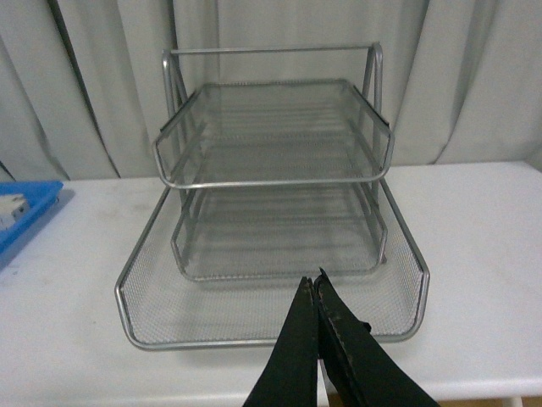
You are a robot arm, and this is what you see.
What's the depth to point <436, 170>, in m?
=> 0.700 metres.
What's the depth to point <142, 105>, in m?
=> 0.602 metres.
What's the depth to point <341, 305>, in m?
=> 0.083 metres.
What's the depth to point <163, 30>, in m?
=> 0.539 metres.
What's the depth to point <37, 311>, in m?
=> 0.423 metres.
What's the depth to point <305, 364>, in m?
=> 0.066 metres.
